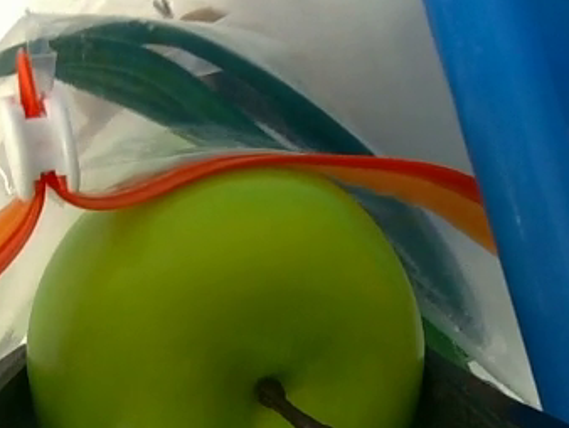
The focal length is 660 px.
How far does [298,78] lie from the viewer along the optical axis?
0.30 m

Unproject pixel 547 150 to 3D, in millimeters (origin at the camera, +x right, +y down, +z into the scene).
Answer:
(48, -11, 125)

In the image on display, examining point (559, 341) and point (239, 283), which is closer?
point (239, 283)

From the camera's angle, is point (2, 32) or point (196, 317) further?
point (2, 32)

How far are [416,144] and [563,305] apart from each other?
0.16 meters

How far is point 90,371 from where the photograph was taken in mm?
103

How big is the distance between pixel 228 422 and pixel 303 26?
0.23m

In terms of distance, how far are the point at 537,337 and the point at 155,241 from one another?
0.249 feet

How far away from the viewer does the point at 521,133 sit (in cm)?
12.7

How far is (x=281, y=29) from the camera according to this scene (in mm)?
315

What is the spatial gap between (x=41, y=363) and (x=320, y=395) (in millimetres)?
49

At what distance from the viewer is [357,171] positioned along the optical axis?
0.467 feet

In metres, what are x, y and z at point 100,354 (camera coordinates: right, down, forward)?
(-0.030, 0.023, 0.103)

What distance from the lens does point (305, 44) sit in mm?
307

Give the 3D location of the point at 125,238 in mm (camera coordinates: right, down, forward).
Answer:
(-27, 4, 108)

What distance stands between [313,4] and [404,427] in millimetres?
226

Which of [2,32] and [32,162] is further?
[2,32]

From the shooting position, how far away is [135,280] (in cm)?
10.5

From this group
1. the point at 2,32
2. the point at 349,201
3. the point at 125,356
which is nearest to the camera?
the point at 125,356

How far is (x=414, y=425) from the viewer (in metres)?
0.14

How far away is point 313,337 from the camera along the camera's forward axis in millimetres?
109

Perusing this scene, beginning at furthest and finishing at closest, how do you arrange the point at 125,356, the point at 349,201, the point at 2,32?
the point at 2,32, the point at 349,201, the point at 125,356

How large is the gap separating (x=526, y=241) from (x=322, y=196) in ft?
0.13
